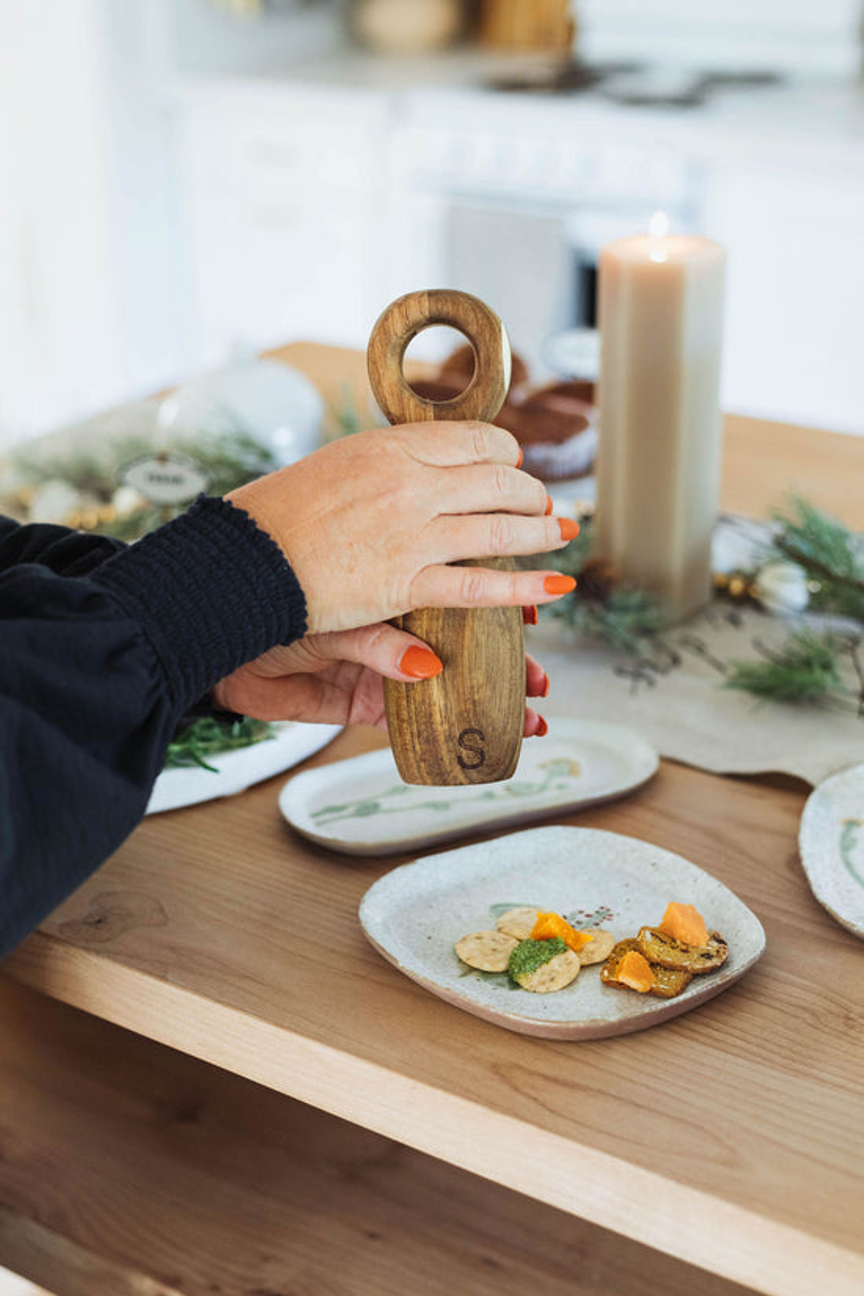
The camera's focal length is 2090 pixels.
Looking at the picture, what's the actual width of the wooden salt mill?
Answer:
Roughly 5.3 centimetres.
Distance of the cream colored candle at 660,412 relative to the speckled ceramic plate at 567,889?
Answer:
Roughly 31.9 centimetres.
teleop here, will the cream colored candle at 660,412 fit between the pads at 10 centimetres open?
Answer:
Yep.
